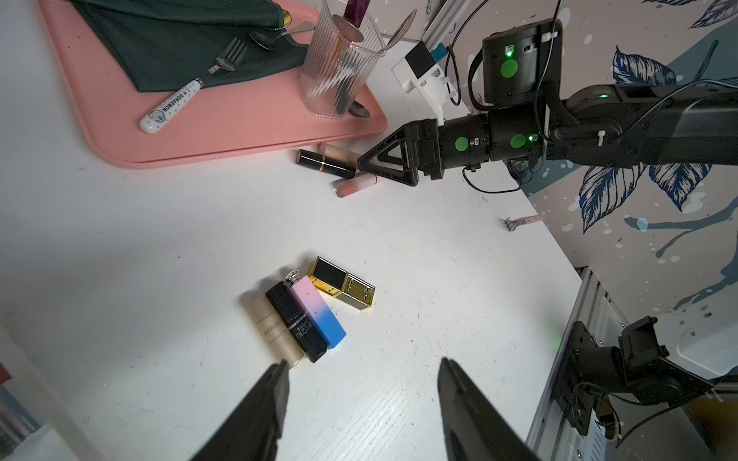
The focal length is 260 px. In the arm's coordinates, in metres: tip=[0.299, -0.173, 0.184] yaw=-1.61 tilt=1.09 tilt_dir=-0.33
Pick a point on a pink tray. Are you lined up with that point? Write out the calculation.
Pink tray: at (250, 117)
Where the gripper would land if lowered straight down: (266, 384)
Error right in the picture: about -0.074 m
Error up in the picture: about 0.270 m
Picture right, in the arm's axes = (cos(yaw), sin(yaw)) = (cos(-1.61), sin(-1.61)) = (-0.039, -0.999)
Picture up, in the arm's axes = (-sin(yaw), cos(yaw)) = (0.999, -0.039)
Move = error right * picture right + error up * picture up = -0.074 * (-0.039, -0.999) + 0.270 * (0.999, -0.039) = (0.273, 0.063) m
Target = tip + move = (0.299, -0.173) + (0.273, 0.063) = (0.572, -0.110) m
Distance to move = sqrt(0.273^2 + 0.063^2) = 0.280 m
Lined up (within 0.02 m)? 0.280 >= 0.02, so no
